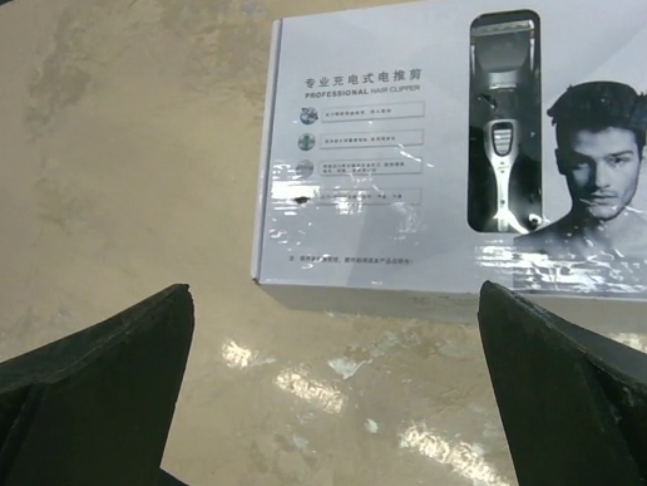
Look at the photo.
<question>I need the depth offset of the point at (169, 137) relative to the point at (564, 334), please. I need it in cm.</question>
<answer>about 38 cm</answer>
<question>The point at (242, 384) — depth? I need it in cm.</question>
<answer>about 41 cm</answer>
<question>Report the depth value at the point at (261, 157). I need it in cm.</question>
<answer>about 37 cm</answer>
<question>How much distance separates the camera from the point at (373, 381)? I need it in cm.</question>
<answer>about 38 cm</answer>
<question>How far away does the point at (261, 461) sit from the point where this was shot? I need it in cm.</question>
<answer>about 40 cm</answer>
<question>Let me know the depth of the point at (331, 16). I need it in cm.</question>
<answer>about 37 cm</answer>
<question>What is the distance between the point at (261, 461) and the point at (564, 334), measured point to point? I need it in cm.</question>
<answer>about 35 cm</answer>
